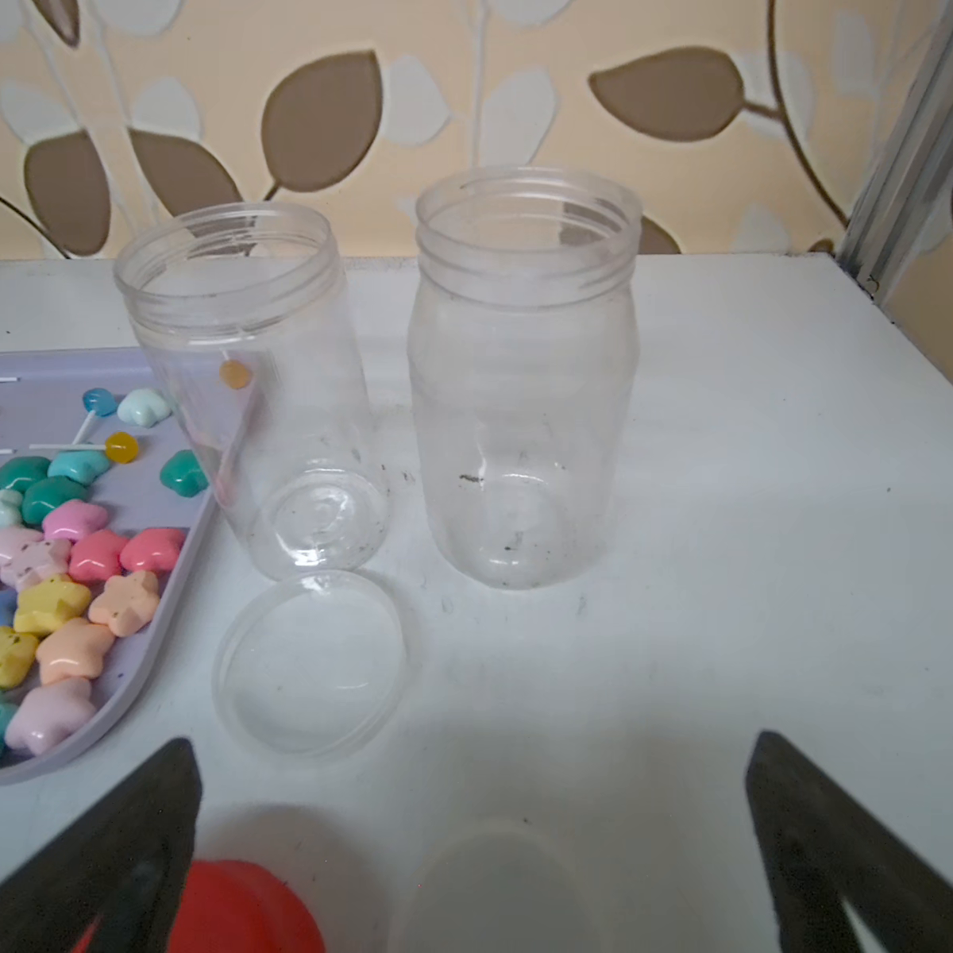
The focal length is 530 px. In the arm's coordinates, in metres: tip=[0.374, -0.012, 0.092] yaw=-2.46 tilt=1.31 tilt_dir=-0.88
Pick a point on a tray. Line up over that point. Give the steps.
Tray: at (57, 368)
Where the gripper would land: (472, 892)
Gap right in the image: about -0.254 m
Gap up in the image: about 0.246 m
Image right, in the arm's axes = (cos(yaw), sin(yaw)) = (cos(-2.46), sin(-2.46)) = (-0.777, -0.630)
Image up, in the arm's axes = (-sin(yaw), cos(yaw)) = (0.630, -0.777)
Move = gap right * image right + gap up * image up = -0.254 * (-0.777, -0.630) + 0.246 * (0.630, -0.777) = (0.352, -0.031) m
Target = tip + move = (0.374, -0.012) + (0.352, -0.031) = (0.726, -0.043) m
Length of the move = sqrt(0.352^2 + (-0.031)^2) = 0.353 m
Lined up before the move (within 0.02 m)? 0.353 >= 0.02, so no
